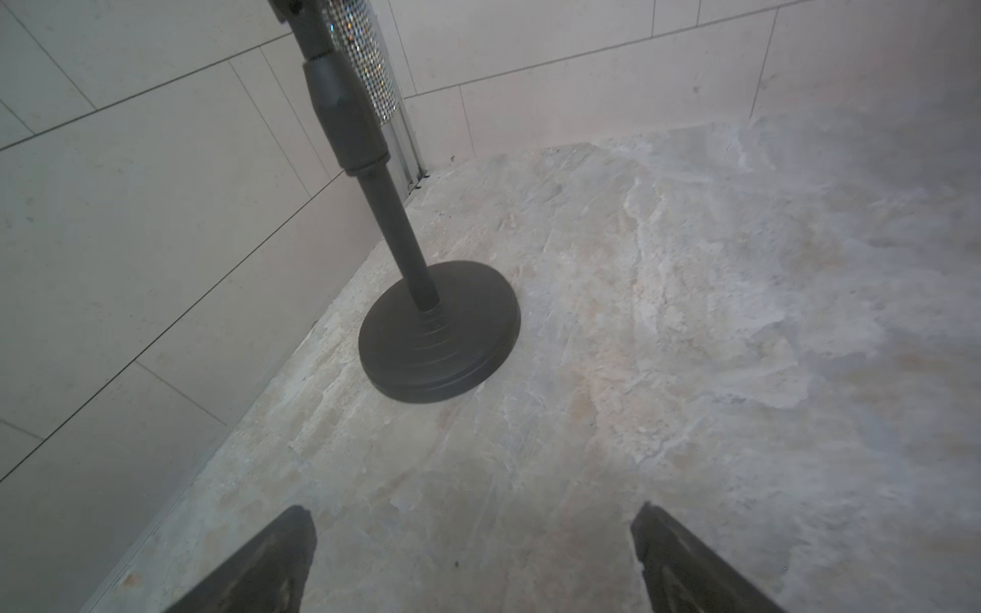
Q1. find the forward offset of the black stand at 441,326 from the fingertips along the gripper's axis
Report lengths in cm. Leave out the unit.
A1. 13.0

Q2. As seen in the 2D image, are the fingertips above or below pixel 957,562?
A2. Above.

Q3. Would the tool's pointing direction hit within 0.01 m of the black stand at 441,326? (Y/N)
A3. N.

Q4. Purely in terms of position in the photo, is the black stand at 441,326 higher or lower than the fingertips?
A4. Higher.

